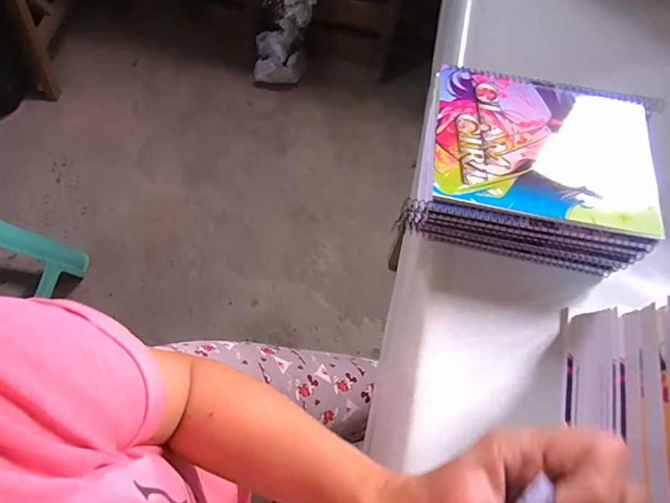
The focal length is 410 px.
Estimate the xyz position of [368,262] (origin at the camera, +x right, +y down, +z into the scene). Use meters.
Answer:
(0.098, 0.031, 1.245)

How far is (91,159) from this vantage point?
1.246 metres

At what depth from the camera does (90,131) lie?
1276 mm

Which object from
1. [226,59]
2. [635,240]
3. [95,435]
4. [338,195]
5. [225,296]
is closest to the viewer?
[95,435]

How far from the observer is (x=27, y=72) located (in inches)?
48.60

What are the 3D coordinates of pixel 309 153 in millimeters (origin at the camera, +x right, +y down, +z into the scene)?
(-87, -325, 1324)

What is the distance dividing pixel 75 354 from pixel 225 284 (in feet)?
3.240

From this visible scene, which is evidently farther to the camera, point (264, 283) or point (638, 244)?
point (264, 283)

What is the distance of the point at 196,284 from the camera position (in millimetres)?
1182

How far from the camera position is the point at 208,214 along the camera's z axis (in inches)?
49.99

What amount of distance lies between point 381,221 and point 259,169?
43.0 centimetres

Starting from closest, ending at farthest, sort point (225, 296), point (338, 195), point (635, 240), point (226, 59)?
point (635, 240) → point (225, 296) → point (338, 195) → point (226, 59)

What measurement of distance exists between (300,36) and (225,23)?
1.265 ft

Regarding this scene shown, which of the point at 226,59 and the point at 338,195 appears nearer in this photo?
the point at 338,195

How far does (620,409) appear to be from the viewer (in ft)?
1.090

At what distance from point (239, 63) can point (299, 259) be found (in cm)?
97.4

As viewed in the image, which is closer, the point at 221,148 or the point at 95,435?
the point at 95,435

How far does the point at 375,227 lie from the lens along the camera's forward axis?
1.266 m

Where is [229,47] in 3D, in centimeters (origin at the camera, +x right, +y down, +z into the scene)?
(-43.3, -83.6, 159.7)

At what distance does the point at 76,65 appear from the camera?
1.339 m

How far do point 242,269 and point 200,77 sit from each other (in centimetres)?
68.7

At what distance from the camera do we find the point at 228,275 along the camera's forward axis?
3.908 feet

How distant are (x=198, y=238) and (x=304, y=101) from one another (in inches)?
22.78
